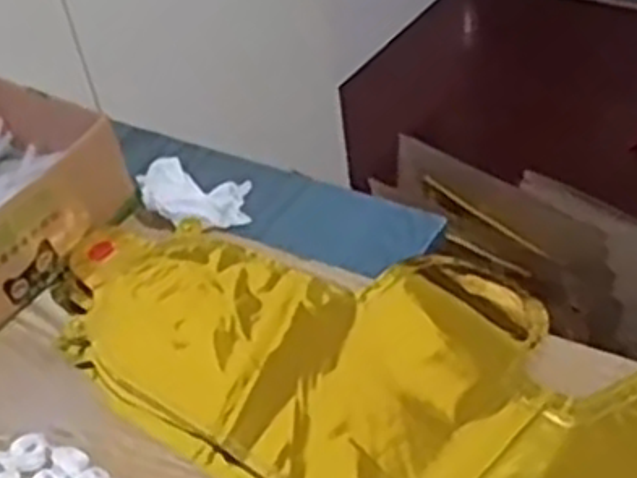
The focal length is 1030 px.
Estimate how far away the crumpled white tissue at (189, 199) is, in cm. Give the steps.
Endpoints: (136, 179), (250, 217)
Real size ≈ 7.7 cm
Size in pixels = √((250 - 136)² + (217 - 179)²) = 120 px
Distance from the camera = focal length × real size / size in pixels = 1030 × 7.7 / 120 = 66.1 cm
